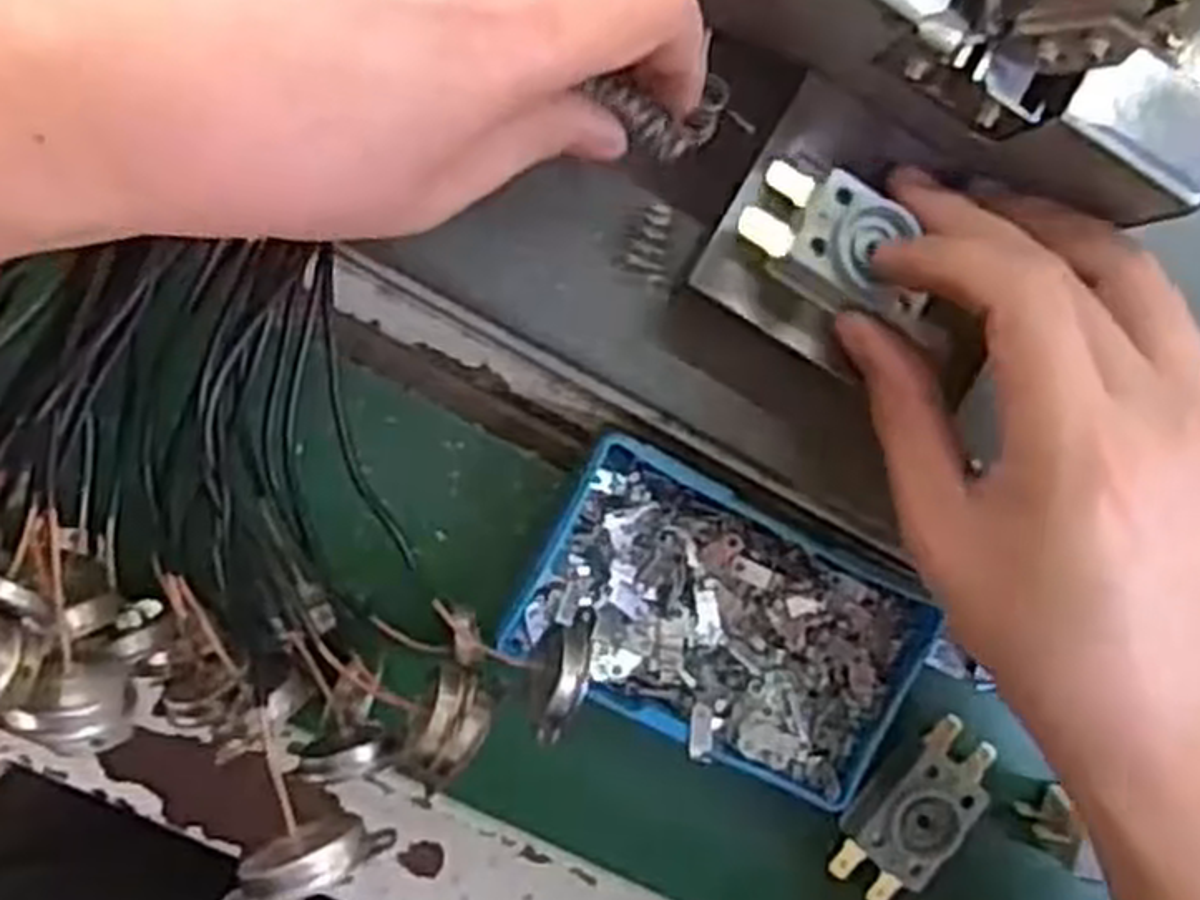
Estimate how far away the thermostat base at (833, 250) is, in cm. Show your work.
Edge pixels: (759, 194), (928, 304)
Actual span ≈ 5.1 cm
Span in the image = sqrt((928 - 759)^2 + (304 - 194)^2) = 202 px
Focal length ≈ 1280 px
Depth = focal length * actual span / span in the image = 1280 * 5.1 / 202 = 32.3 cm
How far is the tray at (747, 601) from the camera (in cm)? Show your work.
Edge pixels: (546, 539), (893, 724)
Actual span ≈ 11.5 cm
Span in the image = sqrt((893 - 546)^2 + (724 - 539)^2) = 393 px
Depth = focal length * actual span / span in the image = 1280 * 11.5 / 393 = 37.5 cm
